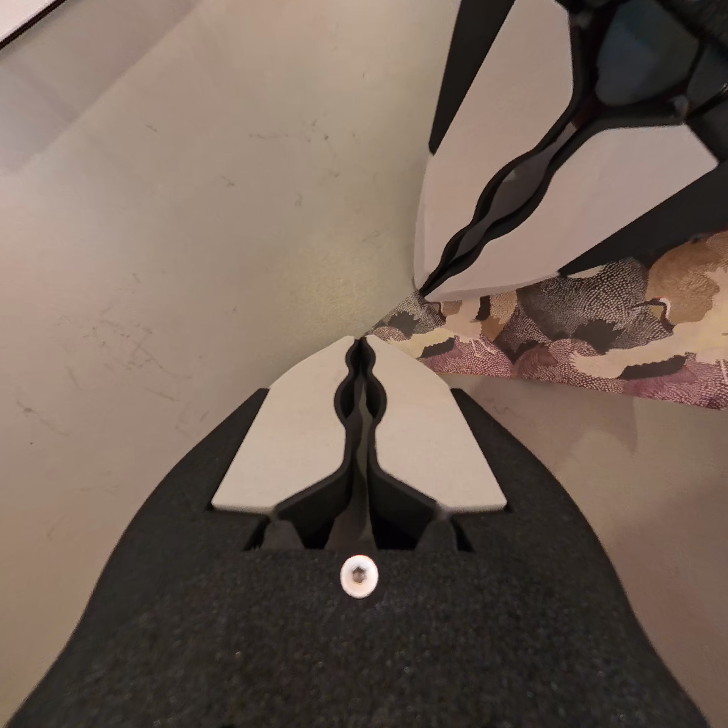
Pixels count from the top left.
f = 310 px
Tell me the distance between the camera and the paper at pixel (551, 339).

About 13 centimetres.

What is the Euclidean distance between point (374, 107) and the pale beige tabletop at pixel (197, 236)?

About 12 centimetres.

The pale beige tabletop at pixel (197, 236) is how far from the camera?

About 16 centimetres.

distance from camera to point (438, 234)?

About 12 centimetres.

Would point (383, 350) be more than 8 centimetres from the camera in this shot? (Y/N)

Y.

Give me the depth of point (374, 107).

About 17 centimetres.

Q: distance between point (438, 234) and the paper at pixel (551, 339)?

About 6 centimetres.

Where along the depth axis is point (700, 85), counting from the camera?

About 7 centimetres.

